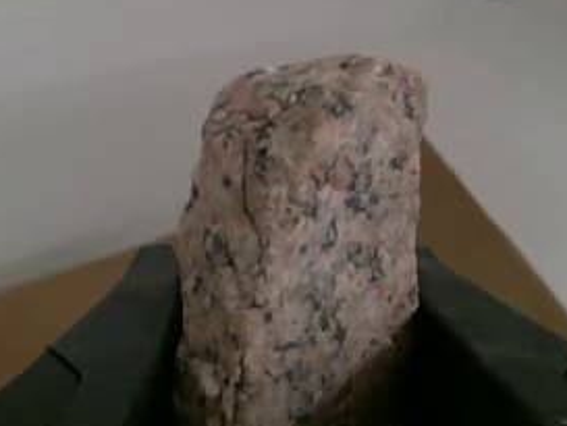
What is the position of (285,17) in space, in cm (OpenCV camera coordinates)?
(0.1, -16.8, 69.6)

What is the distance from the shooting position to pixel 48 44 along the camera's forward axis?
1.895 ft

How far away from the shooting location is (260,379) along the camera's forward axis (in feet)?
0.241

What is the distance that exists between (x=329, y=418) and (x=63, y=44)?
548 mm

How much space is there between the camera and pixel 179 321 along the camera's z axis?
0.084 m

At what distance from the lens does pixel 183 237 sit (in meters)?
0.083

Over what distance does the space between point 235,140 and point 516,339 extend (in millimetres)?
32

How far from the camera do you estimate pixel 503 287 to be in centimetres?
35.8

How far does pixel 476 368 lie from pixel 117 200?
1.506ft

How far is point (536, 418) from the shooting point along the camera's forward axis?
67 millimetres

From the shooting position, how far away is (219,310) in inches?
2.93

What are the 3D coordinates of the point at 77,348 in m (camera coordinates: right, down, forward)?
(-0.019, 0.012, 0.075)

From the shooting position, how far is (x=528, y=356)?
0.251ft

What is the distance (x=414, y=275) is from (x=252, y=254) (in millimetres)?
22

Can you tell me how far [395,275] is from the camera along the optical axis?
84 mm

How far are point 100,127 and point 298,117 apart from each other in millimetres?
494

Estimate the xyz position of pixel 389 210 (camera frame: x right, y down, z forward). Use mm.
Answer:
(10, 0, 82)
